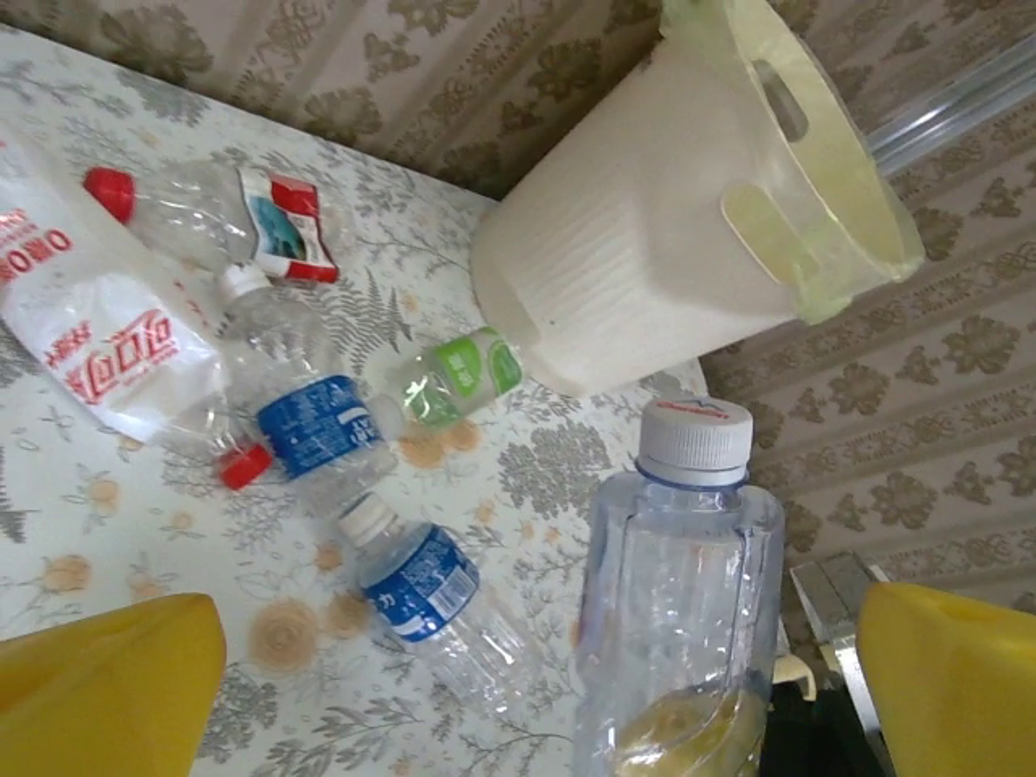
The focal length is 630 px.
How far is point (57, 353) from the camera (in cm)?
32.0
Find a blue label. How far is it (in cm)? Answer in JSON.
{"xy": [433, 583], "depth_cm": 37.7}
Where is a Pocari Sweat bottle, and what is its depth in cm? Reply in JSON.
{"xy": [288, 384], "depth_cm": 37.6}
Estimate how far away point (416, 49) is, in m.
0.486
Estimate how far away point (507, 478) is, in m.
0.537
